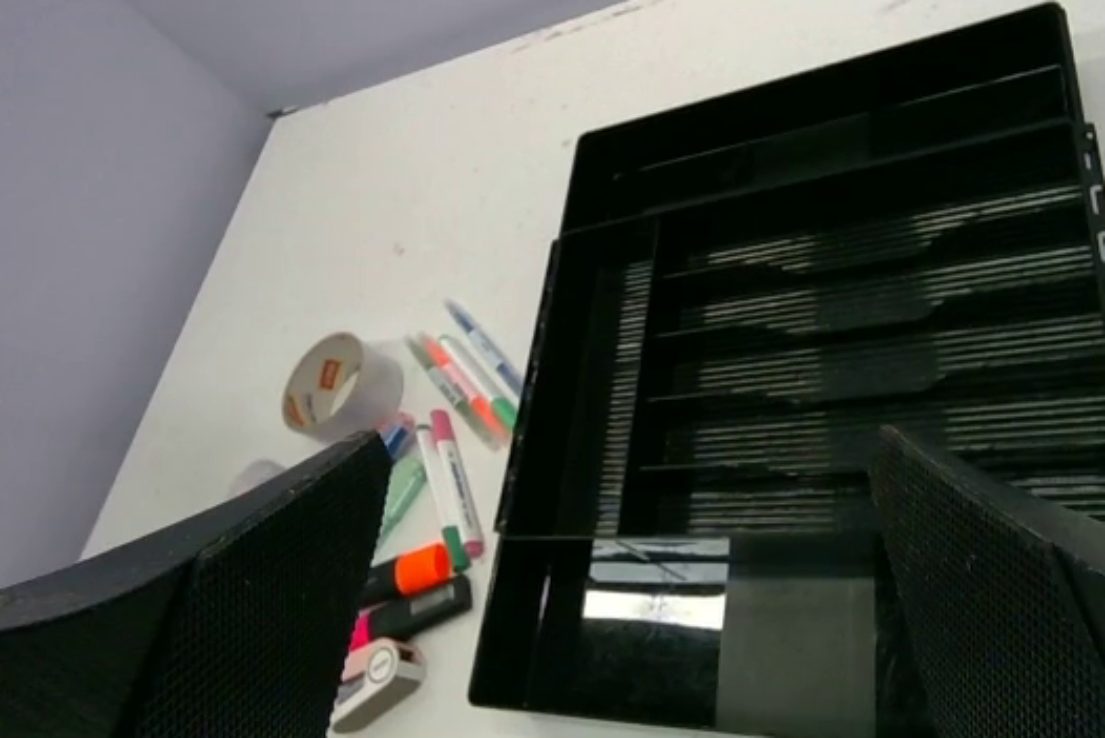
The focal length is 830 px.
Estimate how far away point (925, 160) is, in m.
0.459
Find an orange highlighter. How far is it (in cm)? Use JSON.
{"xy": [431, 345], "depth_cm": 65.5}
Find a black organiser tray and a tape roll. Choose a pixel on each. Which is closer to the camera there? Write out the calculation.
Black organiser tray: at (809, 261), depth ≈ 50.5 cm
Tape roll: at (347, 387), depth ≈ 66.9 cm
Depths: 50.5 < 66.9
Closer: black organiser tray
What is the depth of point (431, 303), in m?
0.683
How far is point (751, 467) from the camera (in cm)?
46.0
